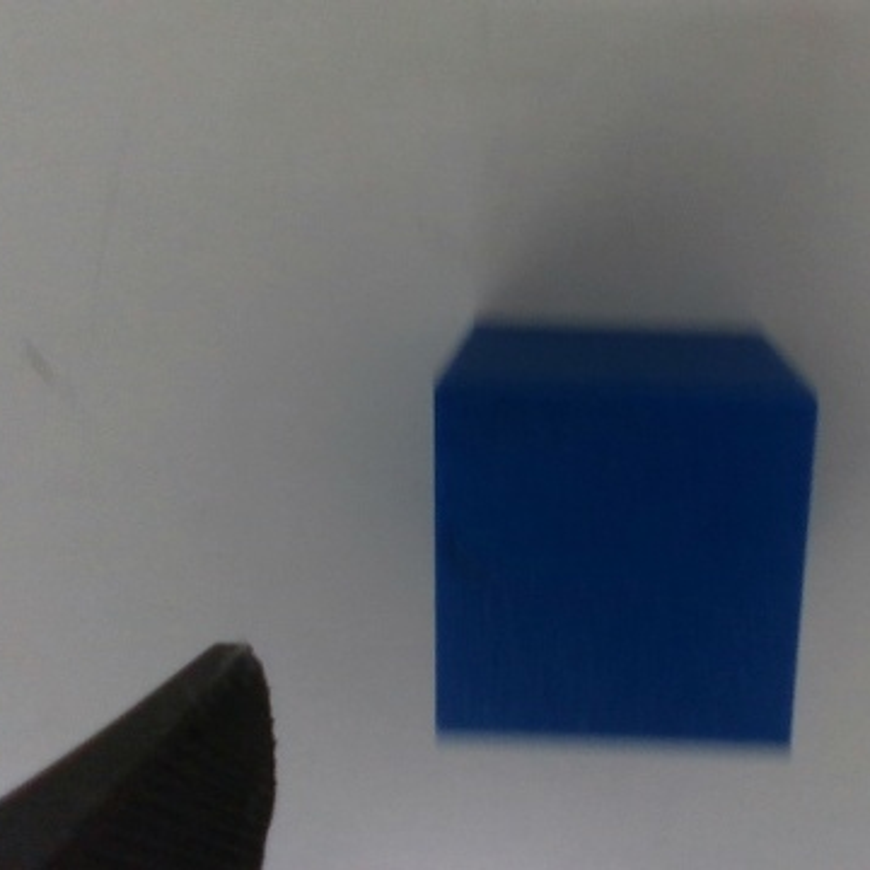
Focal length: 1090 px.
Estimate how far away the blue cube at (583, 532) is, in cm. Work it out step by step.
Actual size: about 4.8 cm
Edges: (436, 528), (803, 539)
Apparent size = sqrt((803 - 436)^2 + (539 - 528)^2) = 367 px
Distance = focal length * actual size / apparent size = 1090 * 4.8 / 367 = 14.3 cm
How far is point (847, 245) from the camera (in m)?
0.179
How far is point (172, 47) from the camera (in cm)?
17.7
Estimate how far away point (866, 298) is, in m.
0.181
